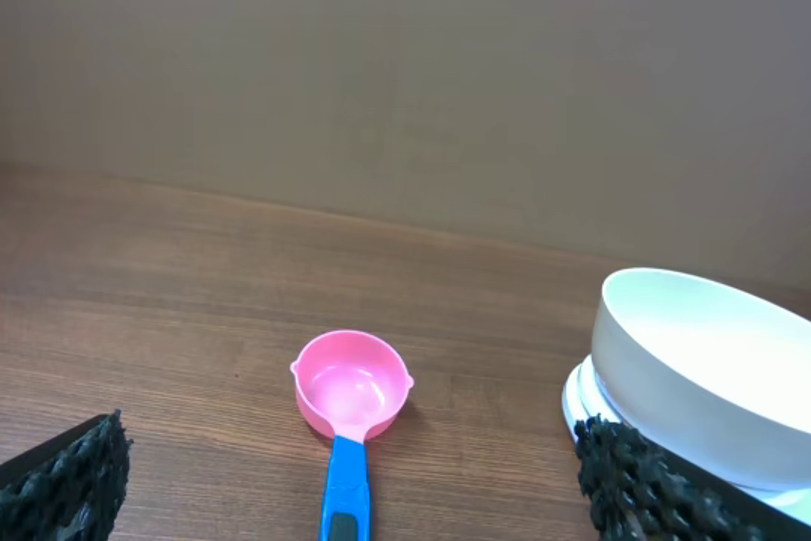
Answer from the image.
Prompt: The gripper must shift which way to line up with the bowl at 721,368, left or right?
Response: Right.

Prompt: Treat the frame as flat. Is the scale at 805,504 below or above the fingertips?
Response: In the frame, the scale at 805,504 is below the fingertips.

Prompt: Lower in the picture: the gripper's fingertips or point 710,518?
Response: In the picture, point 710,518 appears lower than the gripper's fingertips.

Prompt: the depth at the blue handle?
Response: Somewhere near 24.6cm.

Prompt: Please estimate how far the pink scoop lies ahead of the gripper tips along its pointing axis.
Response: Still 20.4cm.

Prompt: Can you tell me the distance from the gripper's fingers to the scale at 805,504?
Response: 35.4cm in a straight line.

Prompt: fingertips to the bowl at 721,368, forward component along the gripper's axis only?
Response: Close to 22.4cm.

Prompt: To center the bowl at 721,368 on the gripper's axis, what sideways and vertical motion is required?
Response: Move 26.9cm to the right and 15.3cm down.

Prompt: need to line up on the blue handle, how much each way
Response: Shift 1.0cm to the left and 14.8cm down.

